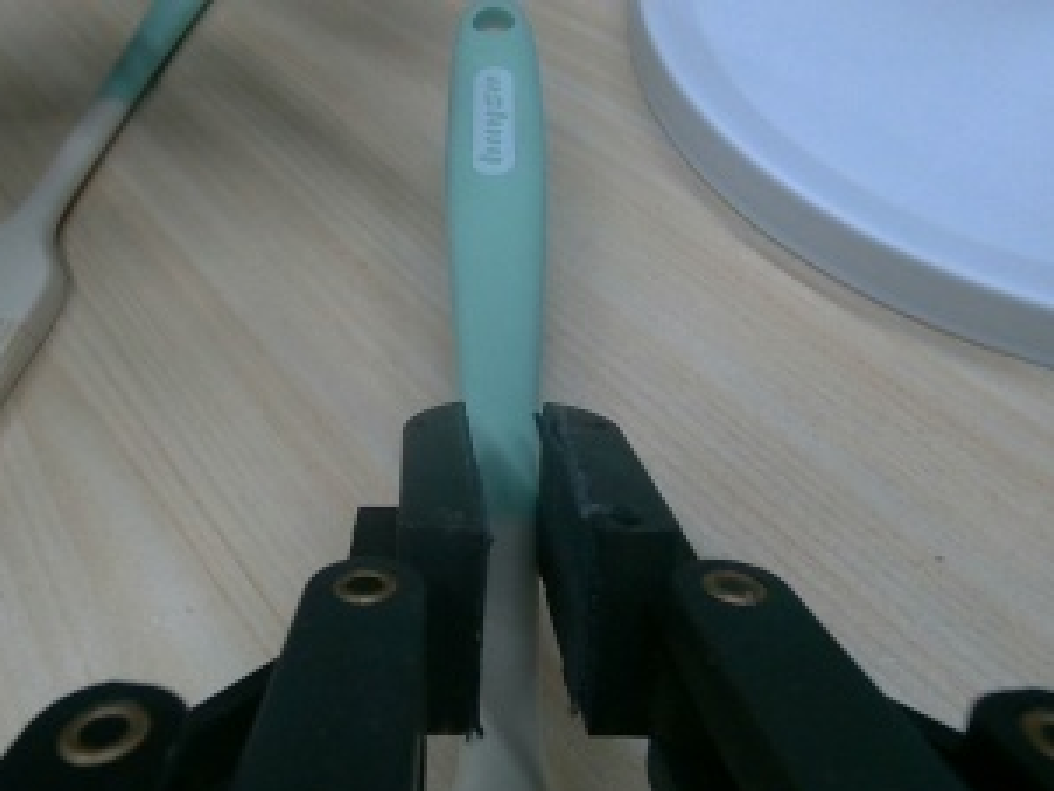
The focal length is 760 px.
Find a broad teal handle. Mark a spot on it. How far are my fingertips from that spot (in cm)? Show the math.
Where the fingertips would meet: pixel (496, 463), depth ~ 11.2 cm
Broad teal handle: pixel (495, 124), depth ~ 12.7 cm
Forward = object depth - fingertip depth = 12.7 - 11.2 = 1.5 cm
Right of the fingertips ~ 0.1 cm
Down from the fingertips ~ -5.6 cm
Total distance = sqrt(forward**2 + right**2 + down**2) = sqrt(1.5**2 + 0.1**2 + (-5.6)**2) = 5.8 cm
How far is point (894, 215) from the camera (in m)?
0.138
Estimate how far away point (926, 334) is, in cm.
13.7
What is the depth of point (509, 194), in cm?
12.0
